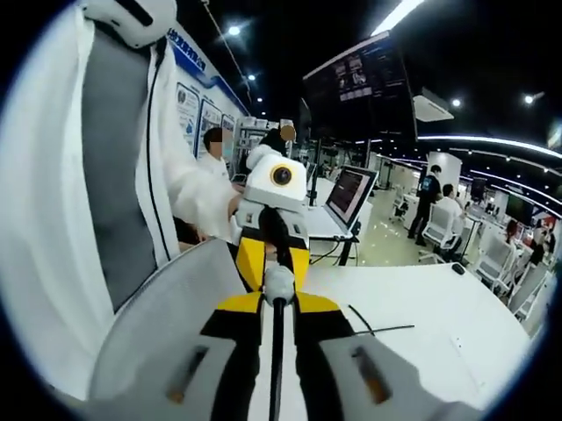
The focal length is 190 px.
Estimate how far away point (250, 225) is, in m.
0.183
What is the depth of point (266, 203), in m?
0.230
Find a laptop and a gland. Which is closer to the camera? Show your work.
Laptop: pixel (351, 197), depth ≈ 68.0 cm
Gland: pixel (279, 282), depth ≈ 12.0 cm
Compare the depths: 12.0 < 68.0
Closer to the camera: gland
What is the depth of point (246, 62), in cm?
265.3
